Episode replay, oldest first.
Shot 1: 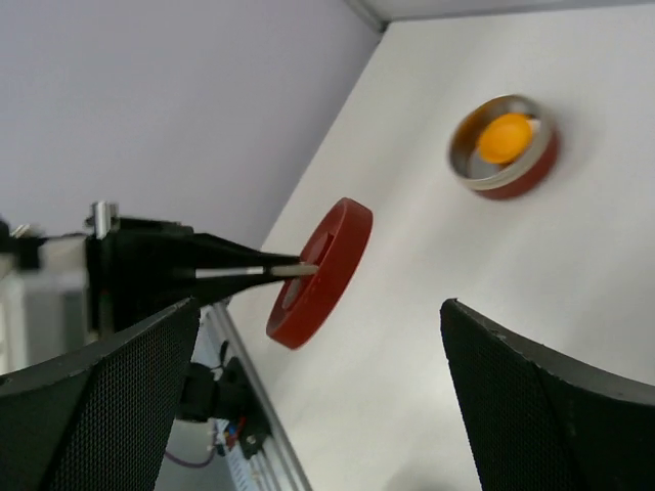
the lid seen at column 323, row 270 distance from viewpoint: 24.9 centimeters
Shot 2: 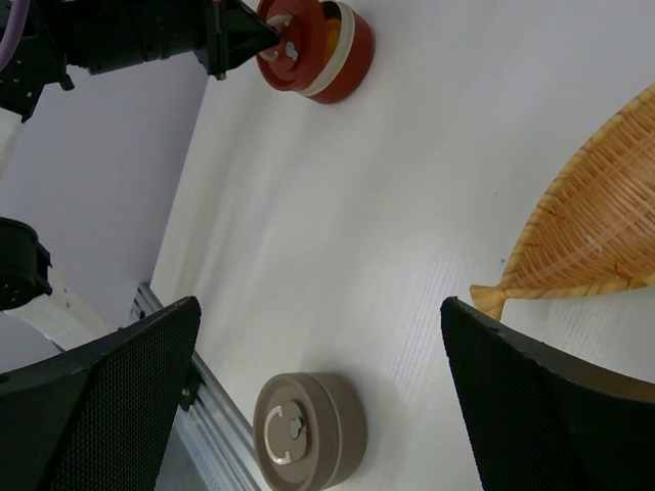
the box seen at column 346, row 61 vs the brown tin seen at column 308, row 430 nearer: The brown tin
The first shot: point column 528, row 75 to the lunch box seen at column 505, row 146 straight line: 13.0 centimeters
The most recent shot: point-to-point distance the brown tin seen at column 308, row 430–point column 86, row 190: 73.3 centimeters
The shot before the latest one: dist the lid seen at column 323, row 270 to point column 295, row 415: 43.8 centimeters
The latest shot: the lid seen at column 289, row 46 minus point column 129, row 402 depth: 35.6 centimeters
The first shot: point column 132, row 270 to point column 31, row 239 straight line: 6.1 centimeters
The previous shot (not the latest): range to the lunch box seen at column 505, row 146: 45.2 centimeters
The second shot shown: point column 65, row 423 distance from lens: 7.2 centimeters
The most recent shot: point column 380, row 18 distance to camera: 48.2 centimeters
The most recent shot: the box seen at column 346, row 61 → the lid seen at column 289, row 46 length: 6.6 centimeters
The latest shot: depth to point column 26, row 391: 6.6 centimeters
